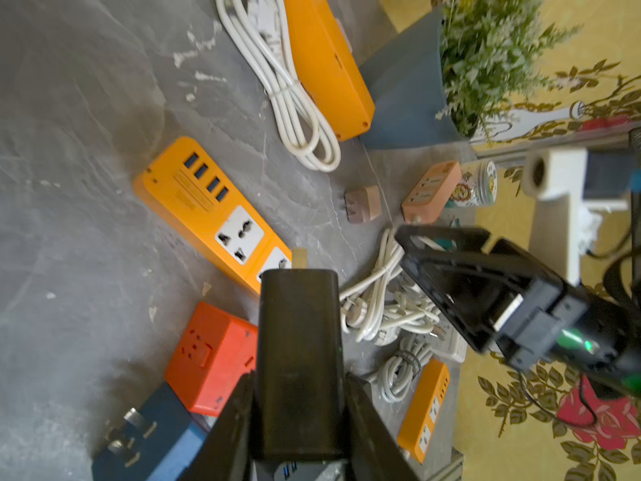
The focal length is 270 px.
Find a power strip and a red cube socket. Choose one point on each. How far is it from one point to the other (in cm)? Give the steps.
Power strip: at (418, 427), depth ≈ 45.3 cm
Red cube socket: at (215, 354), depth ≈ 17.7 cm
Difference across the image ≈ 34.3 cm
Depth difference = 45.3 - 17.7 = 27.6 cm
Total distance = √(difference across the image² + depth difference²) = √(34.3² + 27.6²) = 44.0 cm
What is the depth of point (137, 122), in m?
0.20
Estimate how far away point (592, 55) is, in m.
0.46
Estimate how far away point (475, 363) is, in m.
0.70
